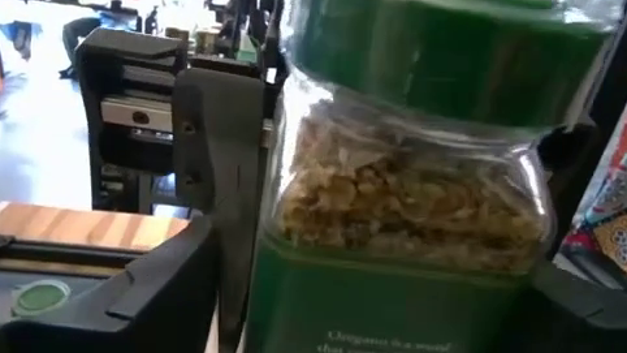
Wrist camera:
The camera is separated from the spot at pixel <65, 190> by 220.1 centimetres.
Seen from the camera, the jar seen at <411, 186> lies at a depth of 6.2 centimetres.
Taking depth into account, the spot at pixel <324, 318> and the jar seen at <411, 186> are 2.7 centimetres apart.
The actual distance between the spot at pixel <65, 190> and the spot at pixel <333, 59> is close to 253.6 centimetres.
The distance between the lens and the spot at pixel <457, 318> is 7.1 centimetres.
